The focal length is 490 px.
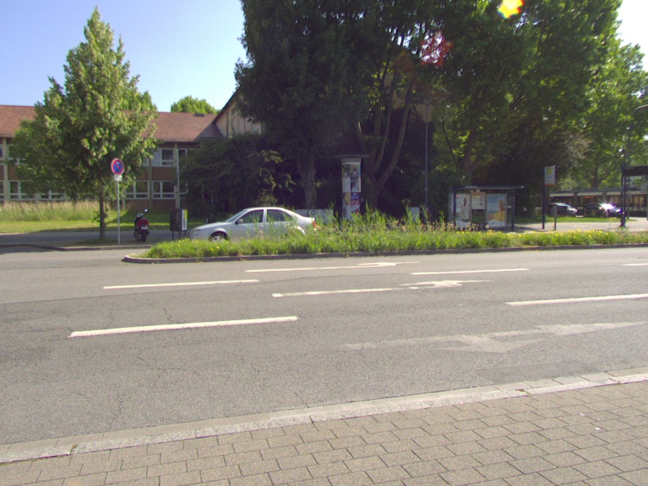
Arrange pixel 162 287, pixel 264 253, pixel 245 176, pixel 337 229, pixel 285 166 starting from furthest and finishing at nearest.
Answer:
pixel 285 166 → pixel 245 176 → pixel 337 229 → pixel 264 253 → pixel 162 287

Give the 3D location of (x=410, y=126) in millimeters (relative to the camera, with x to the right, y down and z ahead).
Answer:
(7030, -9299, 40048)

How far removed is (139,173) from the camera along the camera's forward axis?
62.8ft

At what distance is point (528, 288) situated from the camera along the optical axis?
905cm

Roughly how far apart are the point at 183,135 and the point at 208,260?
4835 cm

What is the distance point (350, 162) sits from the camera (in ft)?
99.4

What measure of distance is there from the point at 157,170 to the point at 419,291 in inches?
1955

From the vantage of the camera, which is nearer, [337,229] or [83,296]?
[83,296]

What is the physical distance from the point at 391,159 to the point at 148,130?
2323 centimetres

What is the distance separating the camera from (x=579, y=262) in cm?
1285

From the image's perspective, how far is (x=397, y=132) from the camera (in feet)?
129

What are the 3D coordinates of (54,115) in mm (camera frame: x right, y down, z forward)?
(-9778, -4466, 17054)

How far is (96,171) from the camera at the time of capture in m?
18.2

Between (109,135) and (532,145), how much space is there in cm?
3117

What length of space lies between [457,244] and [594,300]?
6849 mm

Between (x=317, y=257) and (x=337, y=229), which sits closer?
(x=317, y=257)

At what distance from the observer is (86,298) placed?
25.6 feet

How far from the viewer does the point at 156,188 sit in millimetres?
60176

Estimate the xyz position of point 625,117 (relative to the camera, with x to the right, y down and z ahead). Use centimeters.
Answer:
(2762, -1123, 4621)

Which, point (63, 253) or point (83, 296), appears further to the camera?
point (63, 253)

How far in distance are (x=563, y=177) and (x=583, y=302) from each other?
3386 cm

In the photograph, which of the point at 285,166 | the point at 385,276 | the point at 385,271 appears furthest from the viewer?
the point at 285,166

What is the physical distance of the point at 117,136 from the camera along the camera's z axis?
1987cm
